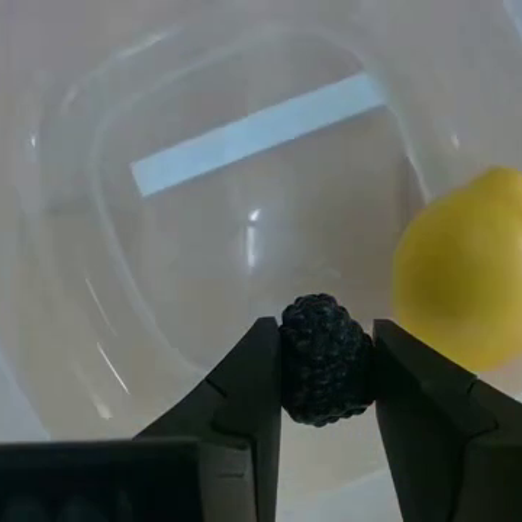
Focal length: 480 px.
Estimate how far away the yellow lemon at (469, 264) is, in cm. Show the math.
Actual size: about 4.5 cm
Endpoints: (433, 200), (521, 354)
Apparent size = sqrt((521 - 433)^2 + (354 - 200)^2) = 177 px
Distance from the camera = focal length * actual size / apparent size = 480 * 4.5 / 177 = 12.2 cm
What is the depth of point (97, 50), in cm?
15.6
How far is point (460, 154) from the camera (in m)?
0.155
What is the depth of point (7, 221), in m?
0.166
